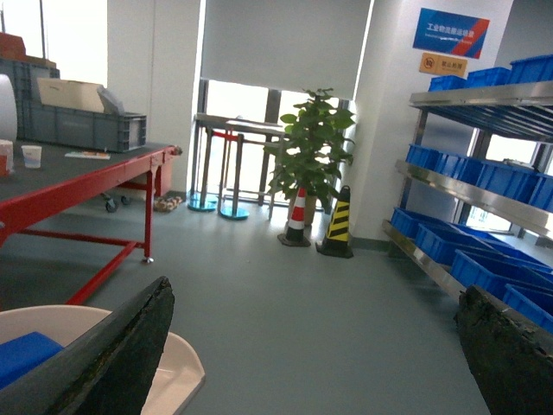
farther from viewpoint the spot at pixel (x=491, y=369) vs the spot at pixel (x=504, y=286): The spot at pixel (x=504, y=286).
camera depth of the spot at pixel (x=498, y=309): 0.08 m.
the spot at pixel (x=486, y=171) camera range: 2.06 m.
farther object (the spot at pixel (x=488, y=390) | the spot at pixel (x=2, y=85)): The spot at pixel (x=2, y=85).
distance from the spot at pixel (x=486, y=171) to the spot at pixel (x=488, y=390): 2.31 m.
distance camera to the spot at pixel (x=509, y=280): 1.87 m.
the spot at pixel (x=2, y=85) to the spot at pixel (x=509, y=280) dist: 2.80 m.
